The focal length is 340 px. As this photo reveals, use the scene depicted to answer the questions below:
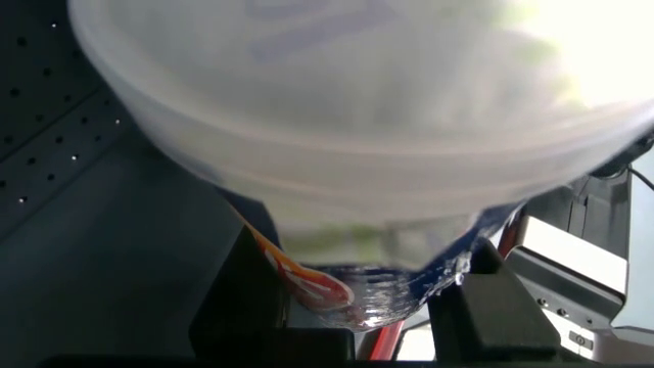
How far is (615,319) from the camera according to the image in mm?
440

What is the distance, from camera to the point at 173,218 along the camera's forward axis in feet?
0.946

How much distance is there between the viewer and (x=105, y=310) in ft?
0.806

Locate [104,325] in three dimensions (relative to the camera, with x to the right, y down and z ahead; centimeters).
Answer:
(-16.0, 10.0, 24.1)

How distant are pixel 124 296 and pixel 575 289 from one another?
52.0cm

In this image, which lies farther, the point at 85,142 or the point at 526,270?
the point at 526,270

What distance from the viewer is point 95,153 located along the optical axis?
0.307m

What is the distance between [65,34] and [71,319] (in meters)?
0.206

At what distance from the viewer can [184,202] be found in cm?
29.7

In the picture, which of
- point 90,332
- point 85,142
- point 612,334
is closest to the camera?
point 90,332

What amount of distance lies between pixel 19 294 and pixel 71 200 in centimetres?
7.9

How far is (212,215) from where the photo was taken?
295 mm

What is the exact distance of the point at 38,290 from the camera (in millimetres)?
248

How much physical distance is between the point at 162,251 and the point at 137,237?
0.085 ft

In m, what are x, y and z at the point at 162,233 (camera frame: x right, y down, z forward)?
(-0.136, 0.039, 0.280)

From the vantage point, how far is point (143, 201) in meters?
0.293

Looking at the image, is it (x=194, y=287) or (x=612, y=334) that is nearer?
(x=194, y=287)

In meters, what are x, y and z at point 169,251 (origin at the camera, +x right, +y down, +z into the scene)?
(-0.128, 0.053, 0.273)

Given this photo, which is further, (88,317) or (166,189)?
(166,189)

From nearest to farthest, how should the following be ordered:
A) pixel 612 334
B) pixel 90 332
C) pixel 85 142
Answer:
pixel 90 332 < pixel 85 142 < pixel 612 334

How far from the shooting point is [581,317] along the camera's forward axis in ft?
1.444

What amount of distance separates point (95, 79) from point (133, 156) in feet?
0.238

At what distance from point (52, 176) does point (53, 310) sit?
0.111m
